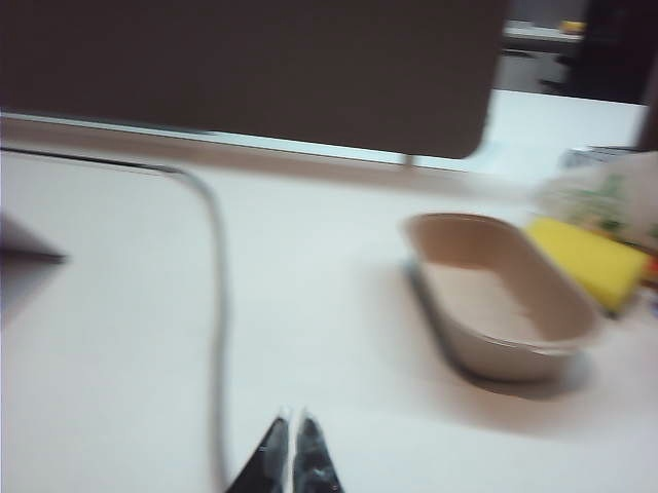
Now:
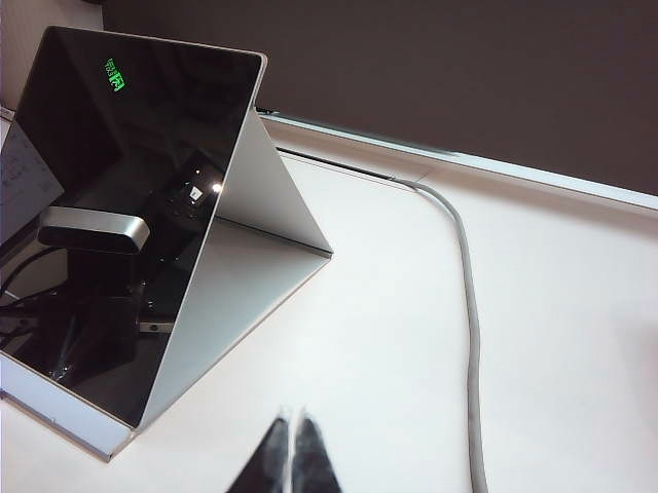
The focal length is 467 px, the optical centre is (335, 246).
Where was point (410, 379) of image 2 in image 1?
[153, 369]
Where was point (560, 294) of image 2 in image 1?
[307, 250]
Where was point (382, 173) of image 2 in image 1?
[131, 160]
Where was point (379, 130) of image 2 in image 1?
[126, 115]
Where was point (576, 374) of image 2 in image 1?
[316, 319]
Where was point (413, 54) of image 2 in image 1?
[141, 31]
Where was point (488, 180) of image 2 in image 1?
[246, 154]
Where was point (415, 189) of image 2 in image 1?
[168, 173]
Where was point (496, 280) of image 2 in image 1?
[248, 250]
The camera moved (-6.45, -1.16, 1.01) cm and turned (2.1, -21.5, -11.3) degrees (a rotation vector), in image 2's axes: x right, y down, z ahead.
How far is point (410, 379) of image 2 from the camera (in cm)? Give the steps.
Match in image 1: (153, 369)
Lens distortion: small
With the camera's turn undone = (153, 369) rotated by (-2.1, 21.5, 11.3) degrees = (315, 358)
Shift in x = 315 − 410 = -95 px
Pixels from centre = 315 − 335 = -20 px
Depth = (focal length × move right − pixels from centre × move ahead) / shift = (467 × (-6.45) − (-20) × 1.01) / (-95) = (-3012.15 − (-20.2)) / (-95) = -2991.95 / (-95) = 31.5 cm
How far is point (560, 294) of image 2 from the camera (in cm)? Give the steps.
Match in image 1: (307, 250)
Lens distortion: small
With the camera's turn undone = (307, 250) rotated by (-2.1, 21.5, 11.3) degrees = (484, 280)
Shift in x = 484 − 560 = -76 px
Pixels from centre = 484 − 335 = 149 px
Depth = (focal length × move right − pixels from centre × move ahead) / shift = (467 × (-6.45) − 149 × 1.01) / (-76) = (-3012.15 − 150.49) / (-76) = -3162.64 / (-76) = 41.6 cm
